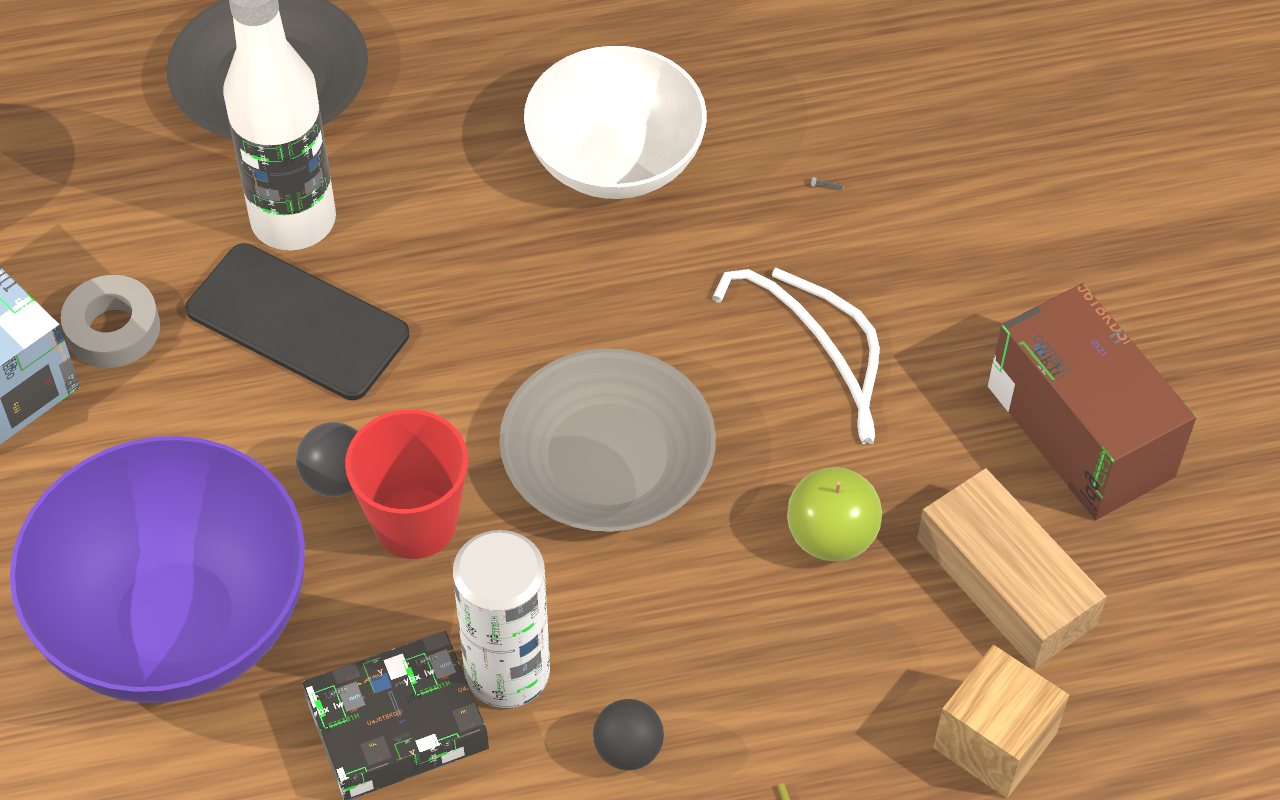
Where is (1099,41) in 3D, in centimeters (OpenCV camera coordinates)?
(33.8, -26.4, 184.1)

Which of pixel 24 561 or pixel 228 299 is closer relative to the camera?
pixel 24 561

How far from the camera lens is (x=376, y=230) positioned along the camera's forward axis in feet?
5.717

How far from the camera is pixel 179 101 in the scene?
178.1 cm

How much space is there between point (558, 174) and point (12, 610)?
0.467 meters

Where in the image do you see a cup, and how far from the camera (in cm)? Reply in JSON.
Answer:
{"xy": [409, 478], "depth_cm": 161.5}

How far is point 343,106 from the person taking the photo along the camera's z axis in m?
1.779

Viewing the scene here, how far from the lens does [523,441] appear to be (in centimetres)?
163.1

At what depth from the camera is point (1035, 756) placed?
1.512 meters

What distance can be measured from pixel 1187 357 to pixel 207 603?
0.670 metres

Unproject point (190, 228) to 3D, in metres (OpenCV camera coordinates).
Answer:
(-0.313, -0.119, 1.743)

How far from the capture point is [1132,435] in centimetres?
156.5

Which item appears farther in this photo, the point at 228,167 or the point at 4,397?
the point at 228,167

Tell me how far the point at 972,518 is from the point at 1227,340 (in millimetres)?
252

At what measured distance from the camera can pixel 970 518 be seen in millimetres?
1574

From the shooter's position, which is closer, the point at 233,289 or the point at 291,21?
the point at 233,289

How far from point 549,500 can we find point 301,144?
28.8 centimetres

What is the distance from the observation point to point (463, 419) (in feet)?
5.438
